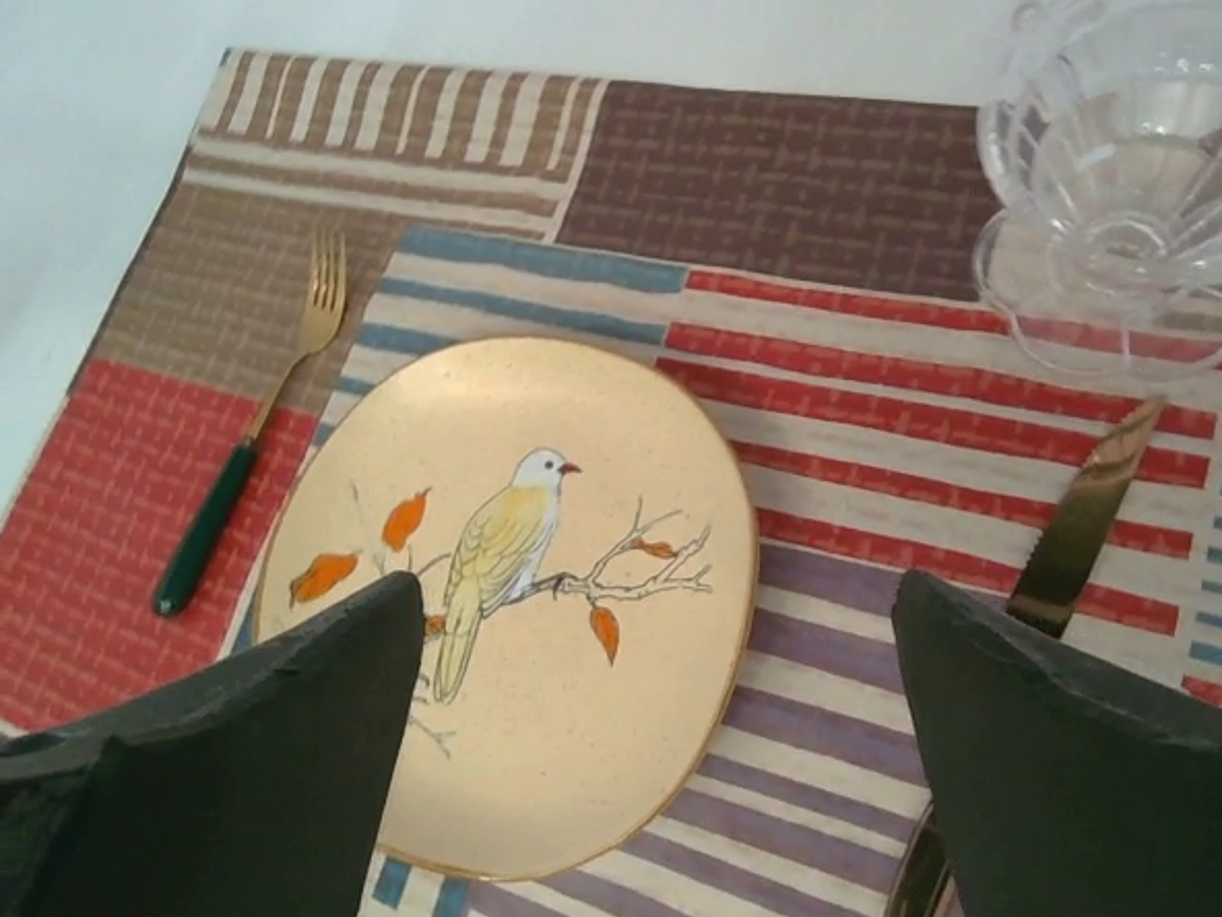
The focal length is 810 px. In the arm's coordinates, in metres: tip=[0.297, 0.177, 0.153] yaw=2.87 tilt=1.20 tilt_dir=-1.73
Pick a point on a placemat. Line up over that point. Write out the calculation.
Placemat: at (799, 228)
Where the gripper would land: (778, 657)
Gap right in the image ≈ 0.016 m
Gap up in the image ≈ 0.173 m
Image right, in the arm's axes = (cos(yaw), sin(yaw)) = (cos(2.87), sin(2.87)) = (-0.963, 0.268)
Image up, in the arm's axes = (-sin(yaw), cos(yaw)) = (-0.268, -0.963)
Move = gap right × image right + gap up × image up = 0.016 × (-0.963, 0.268) + 0.173 × (-0.268, -0.963) = (-0.062, -0.162) m
Goal = tip + move = (0.297, 0.177) + (-0.062, -0.162) = (0.235, 0.015) m
Distance to move = √((-0.062)² + (-0.162)²) = 0.173 m
Lined up to begin with (within 0.02 m)? 0.173 ≥ 0.02, so no
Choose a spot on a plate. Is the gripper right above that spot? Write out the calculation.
Plate: at (558, 490)
Where the gripper would land: (778, 657)
Gap right in the image ≈ -0.083 m
Gap up in the image ≈ 0.066 m
Image right, in the arm's axes = (cos(yaw), sin(yaw)) = (cos(2.87), sin(2.87)) = (-0.963, 0.268)
Image up, in the arm's axes = (-sin(yaw), cos(yaw)) = (-0.268, -0.963)
Move = gap right × image right + gap up × image up = -0.083 × (-0.963, 0.268) + 0.066 × (-0.268, -0.963) = (0.062, -0.086) m
Goal = tip + move = (0.297, 0.177) + (0.062, -0.086) = (0.359, 0.091) m
Distance to move = √(0.062² + (-0.086)²) = 0.106 m
Lined up (within 0.02 m)? 0.106 ≥ 0.02, so no
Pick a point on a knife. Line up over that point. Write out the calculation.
Knife: at (1043, 599)
Where the gripper would land: (778, 657)
Gap right in the image ≈ 0.088 m
Gap up in the image ≈ 0.016 m
Image right, in the arm's axes = (cos(yaw), sin(yaw)) = (cos(2.87), sin(2.87)) = (-0.963, 0.268)
Image up, in the arm's axes = (-sin(yaw), cos(yaw)) = (-0.268, -0.963)
Move = gap right × image right + gap up × image up = 0.088 × (-0.963, 0.268) + 0.016 × (-0.268, -0.963) = (-0.089, 0.008) m
Goal = tip + move = (0.297, 0.177) + (-0.089, 0.008) = (0.208, 0.185) m
Distance to move = √((-0.089)² + 0.008²) = 0.089 m
Lined up to begin with (within 0.02 m)? 0.089 ≥ 0.02, so no
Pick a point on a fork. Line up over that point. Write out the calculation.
Fork: at (327, 279)
Where the gripper would land: (778, 657)
Gap right in the image ≈ -0.212 m
Gap up in the image ≈ 0.187 m
Image right, in the arm's axes = (cos(yaw), sin(yaw)) = (cos(2.87), sin(2.87)) = (-0.963, 0.268)
Image up, in the arm's axes = (-sin(yaw), cos(yaw)) = (-0.268, -0.963)
Move = gap right × image right + gap up × image up = -0.212 × (-0.963, 0.268) + 0.187 × (-0.268, -0.963) = (0.154, -0.237) m
Goal = tip + move = (0.297, 0.177) + (0.154, -0.237) = (0.451, -0.060) m
Distance to move = √(0.154² + (-0.237)²) = 0.283 m
Lined up to begin with (within 0.02 m)? 0.283 ≥ 0.02, so no
